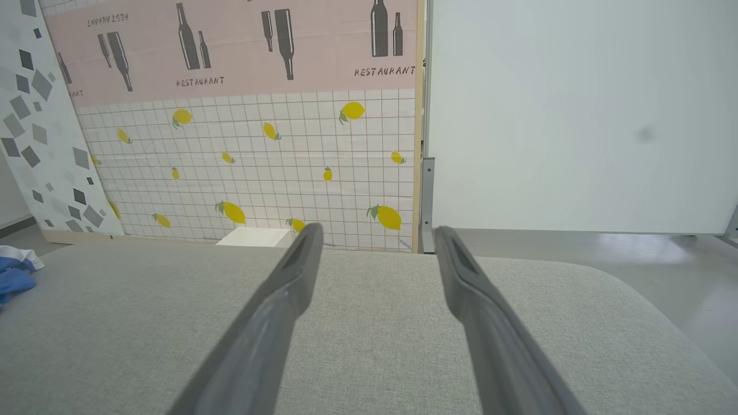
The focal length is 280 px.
How far from the point at (x=539, y=211) is the point at (x=643, y=244) (m)? Digits only. 0.457
How much farther than the point at (x=411, y=321) is the point at (x=539, y=211) from the camera (m)? Digits only. 0.727
Camera distance of the point at (x=351, y=237) (m)? Digits only. 1.033
The point at (x=643, y=244) or the point at (x=163, y=393), farther from camera? point at (x=643, y=244)
